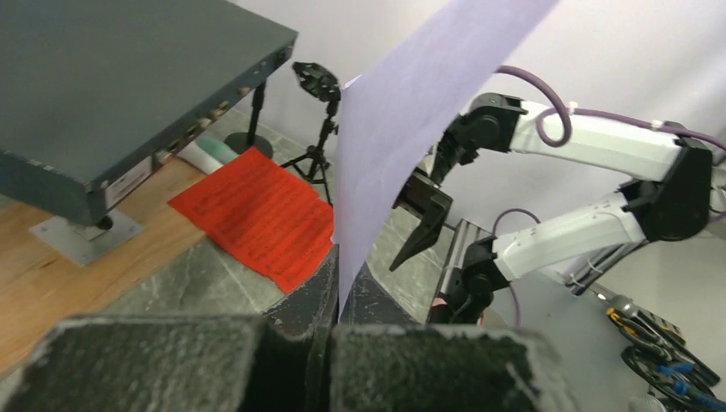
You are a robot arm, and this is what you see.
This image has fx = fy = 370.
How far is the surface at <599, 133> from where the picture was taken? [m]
0.441 meters.
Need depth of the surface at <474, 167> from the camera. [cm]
85.5 centimeters.
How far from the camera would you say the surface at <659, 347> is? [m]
0.739 meters.
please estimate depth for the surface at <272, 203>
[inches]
27.2 inches.
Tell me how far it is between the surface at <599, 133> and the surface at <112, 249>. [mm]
666 millimeters.
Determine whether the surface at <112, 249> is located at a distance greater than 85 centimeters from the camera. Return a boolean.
False
